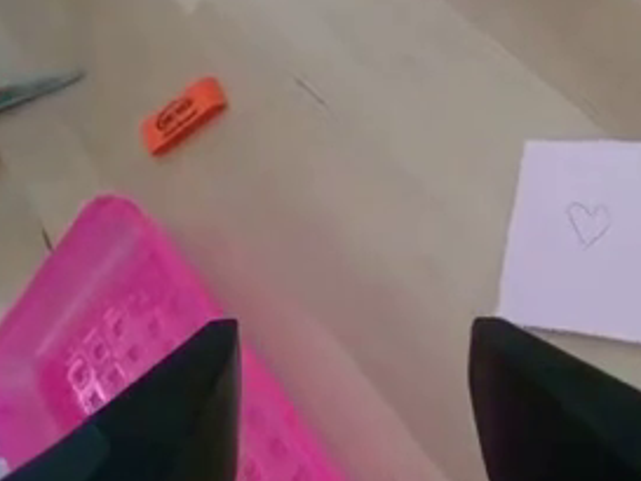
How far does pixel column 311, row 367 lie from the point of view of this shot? 13.3 inches
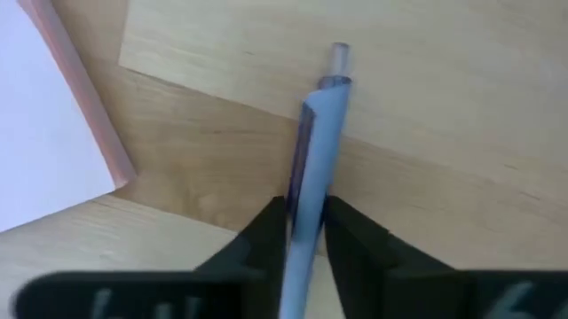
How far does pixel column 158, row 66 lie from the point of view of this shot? 3.6 inches
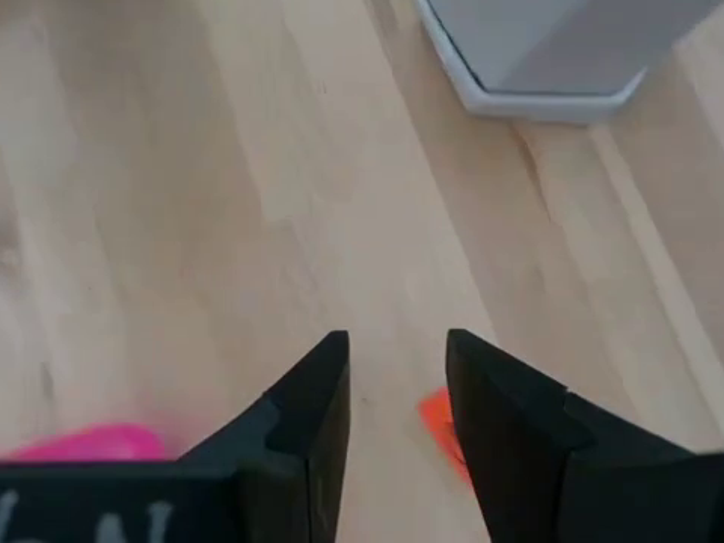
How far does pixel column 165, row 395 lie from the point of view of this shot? 10.3 inches
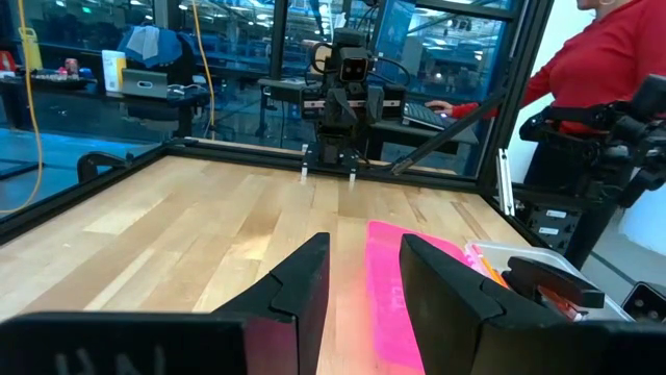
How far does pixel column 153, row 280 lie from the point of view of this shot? 14.1 inches
